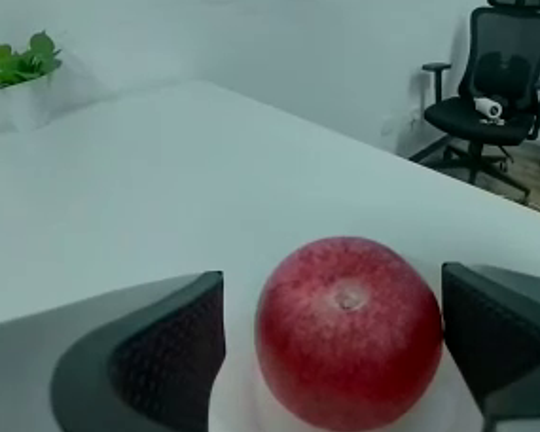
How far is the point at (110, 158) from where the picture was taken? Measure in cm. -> 38 cm.
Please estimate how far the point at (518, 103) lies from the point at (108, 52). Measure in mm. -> 1880 mm.
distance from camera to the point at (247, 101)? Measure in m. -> 0.53 m.
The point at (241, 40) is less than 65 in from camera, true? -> Yes.
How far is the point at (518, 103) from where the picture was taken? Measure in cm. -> 113 cm.
